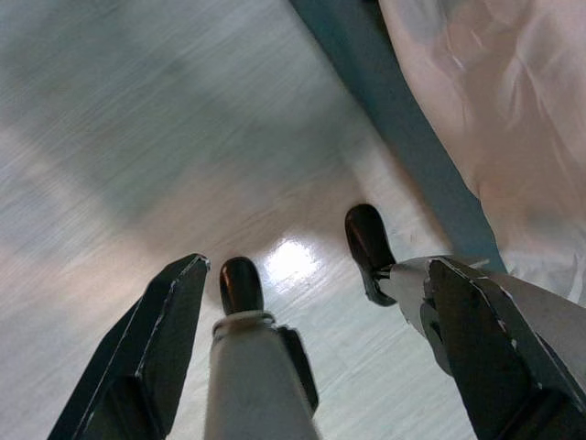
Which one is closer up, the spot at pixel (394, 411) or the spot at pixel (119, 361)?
spot at pixel (119, 361)
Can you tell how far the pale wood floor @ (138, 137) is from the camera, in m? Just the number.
0.601
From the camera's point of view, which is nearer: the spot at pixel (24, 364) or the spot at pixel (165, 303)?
spot at pixel (165, 303)
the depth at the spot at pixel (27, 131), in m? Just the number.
0.583
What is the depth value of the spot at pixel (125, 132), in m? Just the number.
0.598
